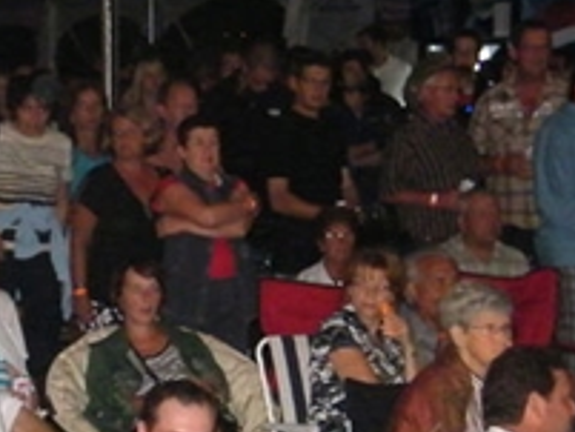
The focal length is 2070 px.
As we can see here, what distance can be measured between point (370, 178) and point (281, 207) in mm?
1553

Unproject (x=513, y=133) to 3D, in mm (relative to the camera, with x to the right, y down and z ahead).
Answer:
(1011, -371, 9429)

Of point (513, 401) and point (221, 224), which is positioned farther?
point (221, 224)

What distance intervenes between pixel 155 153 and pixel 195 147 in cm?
78

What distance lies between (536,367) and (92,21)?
39.4 ft

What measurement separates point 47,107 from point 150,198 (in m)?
1.09

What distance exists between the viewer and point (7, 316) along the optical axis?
22.5ft

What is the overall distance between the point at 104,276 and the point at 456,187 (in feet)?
5.33

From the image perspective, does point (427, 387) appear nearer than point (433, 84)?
Yes

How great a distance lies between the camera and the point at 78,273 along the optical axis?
8.23 metres

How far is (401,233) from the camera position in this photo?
9.07 m

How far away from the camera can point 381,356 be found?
22.7 feet

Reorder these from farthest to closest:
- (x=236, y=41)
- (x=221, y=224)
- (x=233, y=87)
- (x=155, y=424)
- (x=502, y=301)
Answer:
(x=236, y=41) > (x=233, y=87) > (x=221, y=224) > (x=502, y=301) > (x=155, y=424)

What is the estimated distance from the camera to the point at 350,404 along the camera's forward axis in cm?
657

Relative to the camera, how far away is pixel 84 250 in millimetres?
8235

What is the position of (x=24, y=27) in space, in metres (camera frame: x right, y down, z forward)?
(-2.22, -1.60, 17.41)

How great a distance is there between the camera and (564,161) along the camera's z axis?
8904 millimetres

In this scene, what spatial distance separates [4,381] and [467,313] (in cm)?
160

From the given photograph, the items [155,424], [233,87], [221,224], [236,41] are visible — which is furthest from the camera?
[236,41]

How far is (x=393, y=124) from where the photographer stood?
10.7 meters

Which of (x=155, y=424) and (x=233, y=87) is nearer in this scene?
(x=155, y=424)

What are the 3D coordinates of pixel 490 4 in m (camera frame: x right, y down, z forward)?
(1.22, -1.28, 12.73)

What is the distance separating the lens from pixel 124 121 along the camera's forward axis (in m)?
8.35
